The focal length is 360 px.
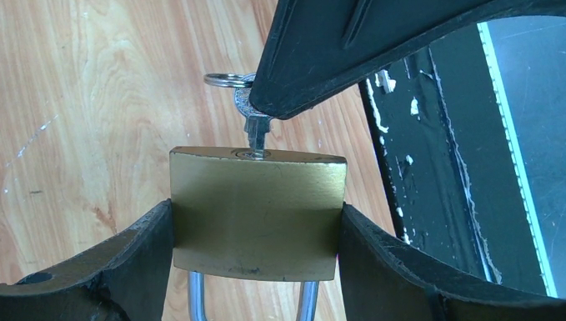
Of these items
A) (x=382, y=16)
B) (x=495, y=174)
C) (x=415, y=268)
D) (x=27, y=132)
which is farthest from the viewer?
(x=495, y=174)

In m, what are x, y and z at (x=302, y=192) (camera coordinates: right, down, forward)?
(0.007, 0.012, 0.132)

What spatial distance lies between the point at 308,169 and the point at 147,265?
6.2 cm

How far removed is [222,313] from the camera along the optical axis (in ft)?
0.80

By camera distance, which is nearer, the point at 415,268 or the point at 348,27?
the point at 415,268

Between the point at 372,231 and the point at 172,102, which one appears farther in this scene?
the point at 172,102

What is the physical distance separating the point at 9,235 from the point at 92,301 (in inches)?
7.90

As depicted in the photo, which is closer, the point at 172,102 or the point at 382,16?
the point at 382,16

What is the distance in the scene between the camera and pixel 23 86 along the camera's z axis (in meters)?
0.22

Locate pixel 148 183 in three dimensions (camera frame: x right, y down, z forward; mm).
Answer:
(-92, 16, 240)

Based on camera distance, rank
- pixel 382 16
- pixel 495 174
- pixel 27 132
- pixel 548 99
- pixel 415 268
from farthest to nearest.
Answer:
pixel 548 99
pixel 495 174
pixel 27 132
pixel 382 16
pixel 415 268

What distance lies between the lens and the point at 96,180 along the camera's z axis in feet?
0.76

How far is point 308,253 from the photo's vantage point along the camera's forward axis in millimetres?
138

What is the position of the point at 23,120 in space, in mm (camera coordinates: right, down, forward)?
(-168, -26, 222)

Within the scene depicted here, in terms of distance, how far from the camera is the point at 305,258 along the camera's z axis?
138 millimetres

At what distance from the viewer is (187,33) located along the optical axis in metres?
0.26

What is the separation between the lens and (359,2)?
0.11 metres

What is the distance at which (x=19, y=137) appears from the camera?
0.724 ft

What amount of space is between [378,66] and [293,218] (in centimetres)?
6.0

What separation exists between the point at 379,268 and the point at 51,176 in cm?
21.8

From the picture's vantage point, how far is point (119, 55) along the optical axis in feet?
0.80

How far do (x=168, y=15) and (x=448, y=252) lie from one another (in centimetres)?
28.3

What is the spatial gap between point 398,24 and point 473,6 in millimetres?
20
